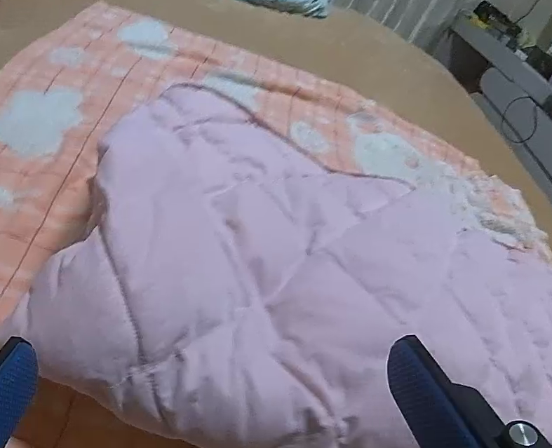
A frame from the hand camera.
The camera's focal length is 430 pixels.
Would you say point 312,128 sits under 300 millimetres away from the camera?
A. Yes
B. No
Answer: B.
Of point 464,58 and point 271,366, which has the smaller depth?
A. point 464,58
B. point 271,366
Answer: B.
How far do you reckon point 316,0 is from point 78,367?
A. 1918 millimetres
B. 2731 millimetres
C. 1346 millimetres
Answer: C.
